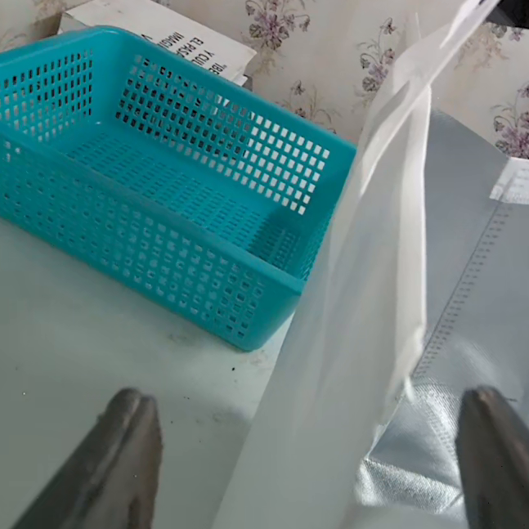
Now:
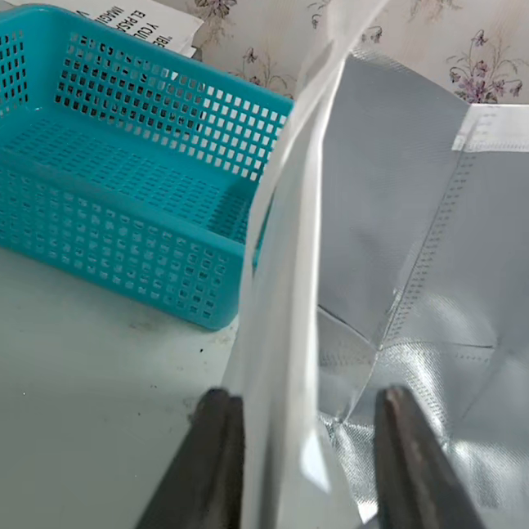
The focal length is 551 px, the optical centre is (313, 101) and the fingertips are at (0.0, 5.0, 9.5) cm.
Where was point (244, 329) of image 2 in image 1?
[290, 354]
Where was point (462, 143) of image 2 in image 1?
[499, 193]
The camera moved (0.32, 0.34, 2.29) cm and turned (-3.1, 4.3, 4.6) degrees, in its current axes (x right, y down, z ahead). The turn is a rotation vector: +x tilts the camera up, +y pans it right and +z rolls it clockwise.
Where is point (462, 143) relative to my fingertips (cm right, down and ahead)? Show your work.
Match in image 1: (499, 193)
Lens distortion: small
Corrected for the turn = (499, 193) rotated by (3.1, -4.3, -4.6) degrees = (458, 148)
Disparity in y = 148 - 143 = 5 px, too small to triangulate
Estimated depth: about 27.6 cm
Right of the camera = (x - centre x) * depth / focal length = (462 - 313) * 27.6 / 551 = 7.5 cm
Down from the camera = (y - centre y) * depth / focal length = (143 - 101) * 27.6 / 551 = 2.1 cm
Offset = (right, down, depth) - fingertips = (7.5, 2.1, 27.6) - (0.0, 5.0, 9.5) = (7.5, -2.9, 18.1) cm
Would the fingertips close on that exact spot? no
